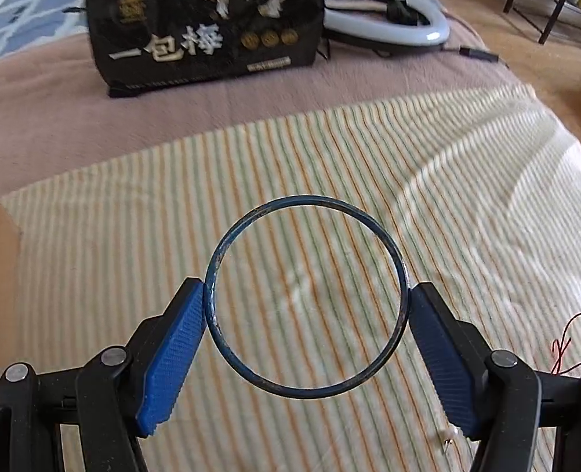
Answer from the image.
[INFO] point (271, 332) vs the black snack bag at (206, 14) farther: The black snack bag at (206, 14).
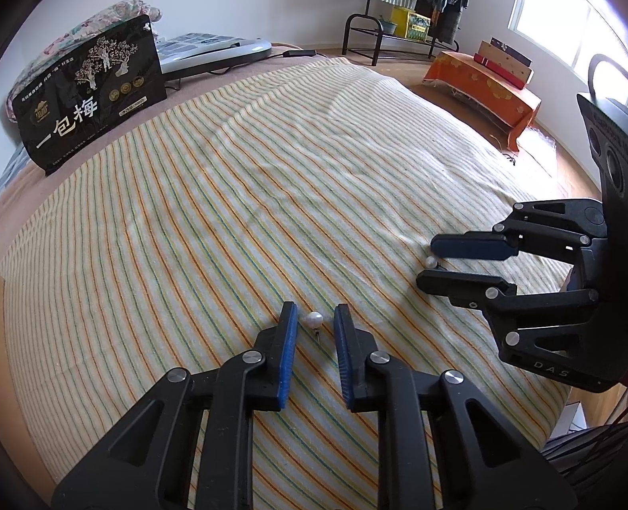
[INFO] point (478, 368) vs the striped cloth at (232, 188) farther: The striped cloth at (232, 188).
